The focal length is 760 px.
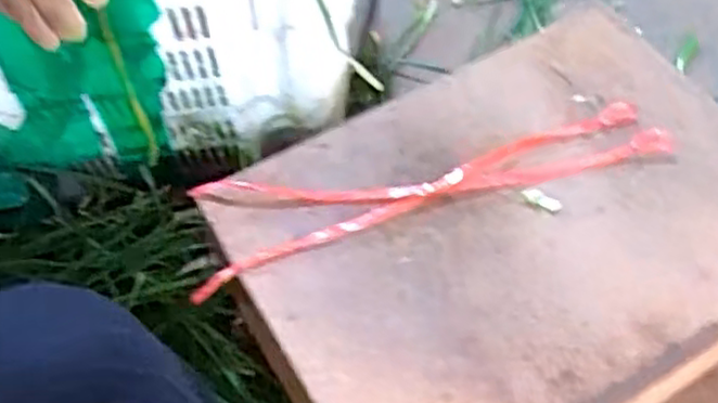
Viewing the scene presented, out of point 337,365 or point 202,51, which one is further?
point 202,51

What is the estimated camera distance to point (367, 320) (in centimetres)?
47.2

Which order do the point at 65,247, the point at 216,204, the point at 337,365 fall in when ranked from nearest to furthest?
the point at 337,365
the point at 216,204
the point at 65,247

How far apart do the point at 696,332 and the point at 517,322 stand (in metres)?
0.109

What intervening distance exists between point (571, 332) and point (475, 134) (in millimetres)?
156

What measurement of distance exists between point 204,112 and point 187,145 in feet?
0.206

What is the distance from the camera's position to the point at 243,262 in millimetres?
496

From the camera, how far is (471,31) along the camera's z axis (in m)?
0.981

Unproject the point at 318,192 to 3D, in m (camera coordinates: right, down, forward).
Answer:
(-0.028, -0.006, 0.520)

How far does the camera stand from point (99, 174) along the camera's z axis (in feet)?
2.506

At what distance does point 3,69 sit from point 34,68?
2.6cm

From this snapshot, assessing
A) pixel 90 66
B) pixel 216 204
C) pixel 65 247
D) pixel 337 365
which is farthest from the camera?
pixel 65 247

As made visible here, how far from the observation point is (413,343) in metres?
0.463

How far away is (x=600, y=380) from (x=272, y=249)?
0.218 metres

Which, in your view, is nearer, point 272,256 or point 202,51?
point 272,256

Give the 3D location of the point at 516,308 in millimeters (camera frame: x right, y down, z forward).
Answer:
(99, 67, 477)

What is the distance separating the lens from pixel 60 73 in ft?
1.981

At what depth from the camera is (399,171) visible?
1.768 ft

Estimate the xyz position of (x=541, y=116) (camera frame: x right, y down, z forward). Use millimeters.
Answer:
(132, -62, 552)

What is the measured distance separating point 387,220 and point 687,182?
20.5 cm

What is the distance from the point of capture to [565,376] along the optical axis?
0.452 m

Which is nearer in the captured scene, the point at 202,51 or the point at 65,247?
the point at 202,51

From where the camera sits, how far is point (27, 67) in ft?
1.968
